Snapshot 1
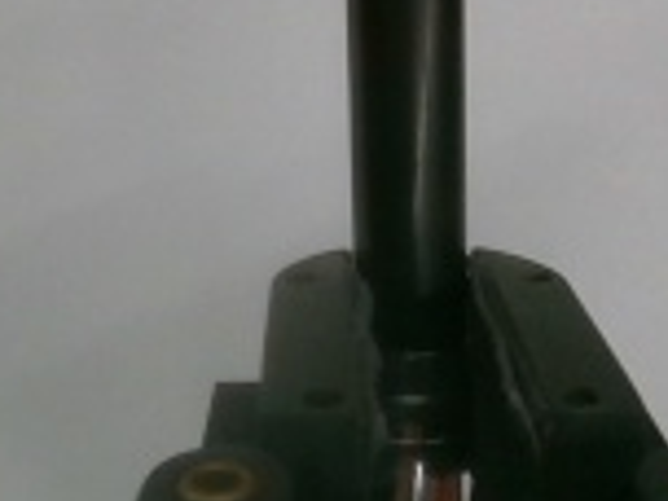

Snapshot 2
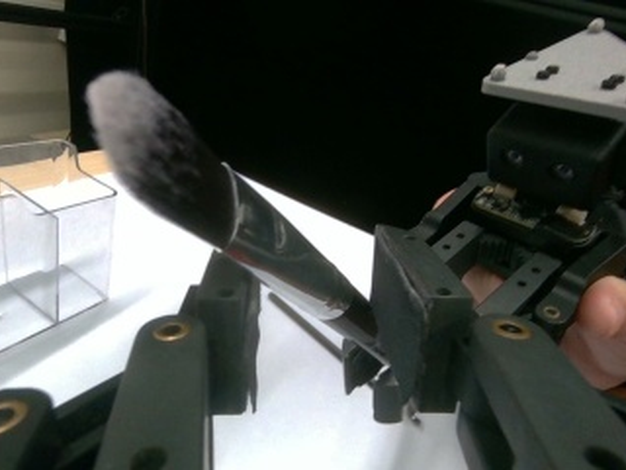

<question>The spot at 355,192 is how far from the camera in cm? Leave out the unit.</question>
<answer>97.2</answer>
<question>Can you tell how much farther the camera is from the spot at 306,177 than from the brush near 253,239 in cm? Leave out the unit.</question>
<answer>95.9</answer>
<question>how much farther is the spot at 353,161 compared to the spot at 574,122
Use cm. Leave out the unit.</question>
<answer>79.9</answer>
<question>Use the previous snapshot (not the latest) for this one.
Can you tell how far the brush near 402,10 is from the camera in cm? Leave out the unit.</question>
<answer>8.1</answer>
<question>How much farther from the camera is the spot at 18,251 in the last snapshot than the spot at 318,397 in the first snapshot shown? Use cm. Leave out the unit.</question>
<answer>13.5</answer>
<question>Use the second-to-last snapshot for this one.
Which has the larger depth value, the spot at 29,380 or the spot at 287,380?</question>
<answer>spot at 29,380</answer>
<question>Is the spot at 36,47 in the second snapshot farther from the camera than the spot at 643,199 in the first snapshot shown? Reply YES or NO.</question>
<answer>YES.</answer>
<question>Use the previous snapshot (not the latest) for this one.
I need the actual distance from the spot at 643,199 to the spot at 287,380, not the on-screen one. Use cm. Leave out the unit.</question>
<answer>14.5</answer>
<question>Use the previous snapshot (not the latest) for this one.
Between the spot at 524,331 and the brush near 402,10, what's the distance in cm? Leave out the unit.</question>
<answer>3.0</answer>
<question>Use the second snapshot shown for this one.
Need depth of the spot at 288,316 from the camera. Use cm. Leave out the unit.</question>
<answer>33.7</answer>
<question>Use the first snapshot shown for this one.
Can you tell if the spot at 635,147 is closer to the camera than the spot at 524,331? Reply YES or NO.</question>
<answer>NO.</answer>
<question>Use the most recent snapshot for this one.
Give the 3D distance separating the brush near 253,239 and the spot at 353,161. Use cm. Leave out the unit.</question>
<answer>91.0</answer>
